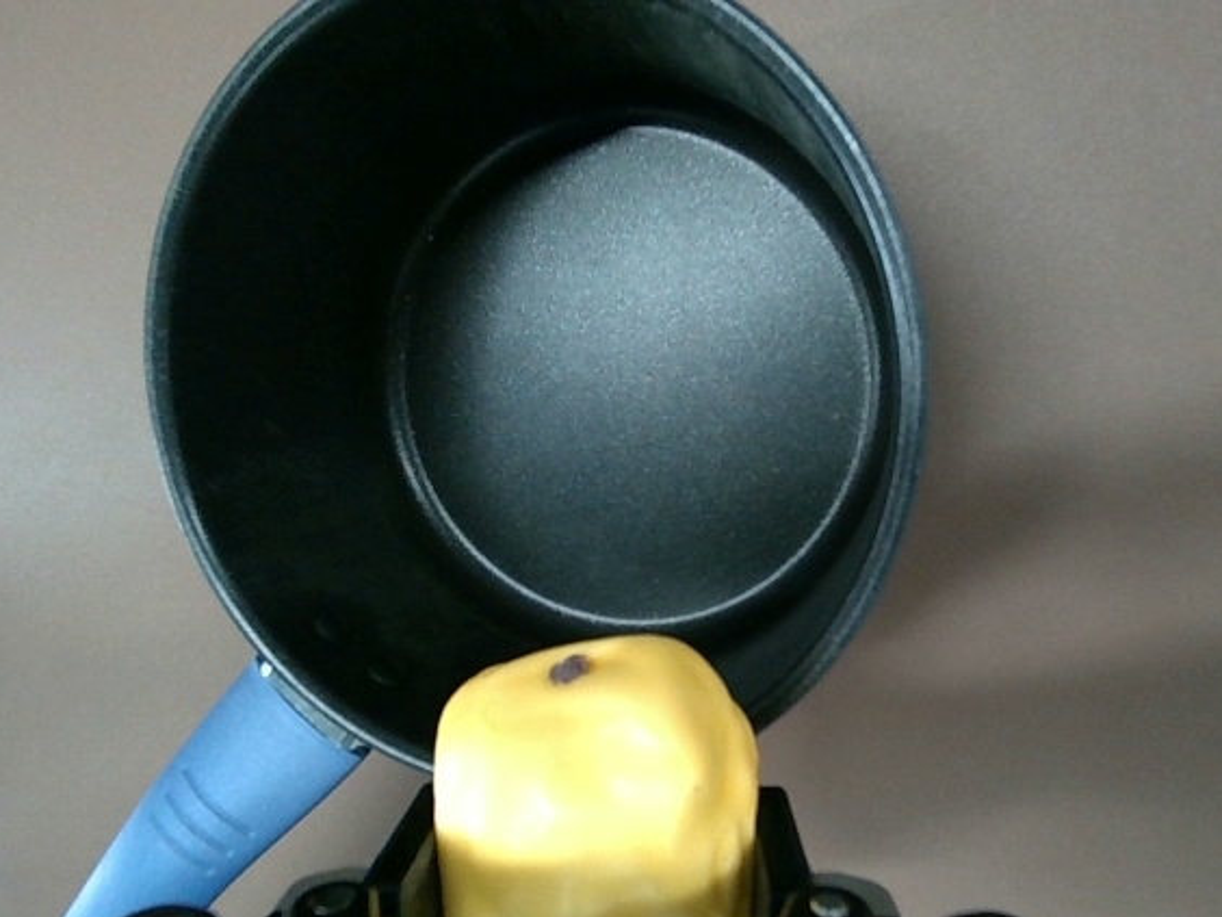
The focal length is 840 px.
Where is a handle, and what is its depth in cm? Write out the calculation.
Pixel: (256, 768)
Opposite edges: (135, 812), (225, 888)
Size in pixels = sqrt((225 - 135)**2 + (888 - 812)**2) = 118 px
Physical size ~ 3.1 cm
Depth = focal length * physical size / size in pixels = 840 * 3.1 / 118 = 22.1 cm
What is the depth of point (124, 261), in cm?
28.8
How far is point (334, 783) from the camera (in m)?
0.220
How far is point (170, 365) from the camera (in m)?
0.191
